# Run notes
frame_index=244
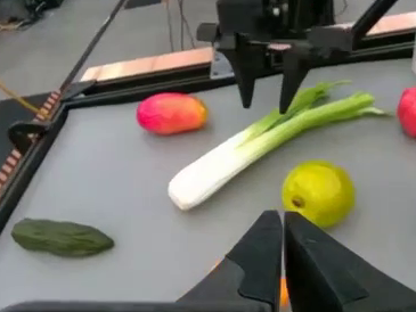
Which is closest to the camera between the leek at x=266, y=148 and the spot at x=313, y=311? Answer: The spot at x=313, y=311, I think.
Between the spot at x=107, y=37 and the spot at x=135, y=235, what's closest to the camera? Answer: The spot at x=135, y=235.
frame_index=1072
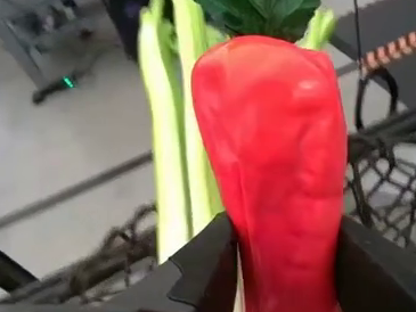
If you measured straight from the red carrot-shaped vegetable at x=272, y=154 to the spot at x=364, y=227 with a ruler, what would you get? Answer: My estimate is 3.1cm.
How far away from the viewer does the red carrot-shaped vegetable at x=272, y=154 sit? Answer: The red carrot-shaped vegetable at x=272, y=154 sits about 8.3cm away.
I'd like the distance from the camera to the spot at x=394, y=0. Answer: Approximately 206.2cm.
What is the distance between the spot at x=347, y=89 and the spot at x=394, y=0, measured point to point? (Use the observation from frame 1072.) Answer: I get 83.8cm.
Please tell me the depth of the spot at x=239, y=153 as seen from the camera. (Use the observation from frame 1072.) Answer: It's 8.4cm away.
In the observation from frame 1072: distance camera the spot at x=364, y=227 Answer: The camera is 8.8cm from the spot at x=364, y=227.
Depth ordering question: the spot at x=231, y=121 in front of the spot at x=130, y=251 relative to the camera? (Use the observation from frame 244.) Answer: No.
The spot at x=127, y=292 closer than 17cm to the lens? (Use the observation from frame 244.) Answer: No.
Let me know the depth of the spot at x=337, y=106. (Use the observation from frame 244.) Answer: That's 49.6cm.
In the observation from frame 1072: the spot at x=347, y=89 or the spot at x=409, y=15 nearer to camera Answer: The spot at x=347, y=89 is nearer.
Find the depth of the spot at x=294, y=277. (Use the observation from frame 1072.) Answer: I'd say 8.9cm.
